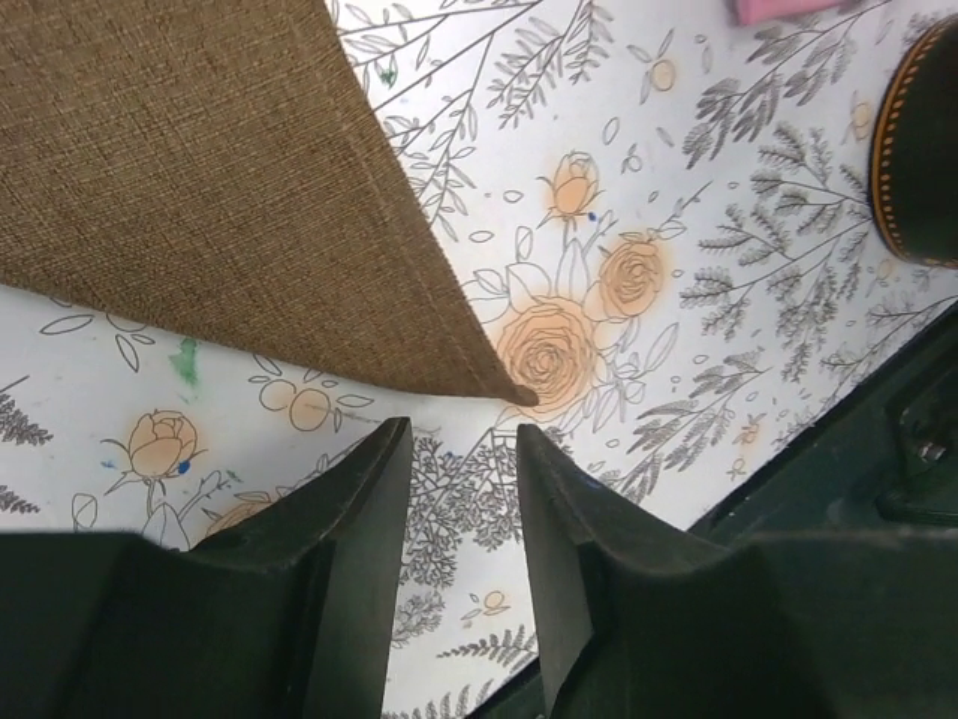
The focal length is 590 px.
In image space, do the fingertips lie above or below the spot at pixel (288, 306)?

The fingertips appear below the spot at pixel (288, 306) in the image.

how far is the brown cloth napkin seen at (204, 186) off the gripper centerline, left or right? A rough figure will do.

Around 6 cm to the left.

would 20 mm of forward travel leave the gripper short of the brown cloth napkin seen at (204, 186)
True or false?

True.

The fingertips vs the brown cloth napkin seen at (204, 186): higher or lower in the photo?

The fingertips are lower in the photo.

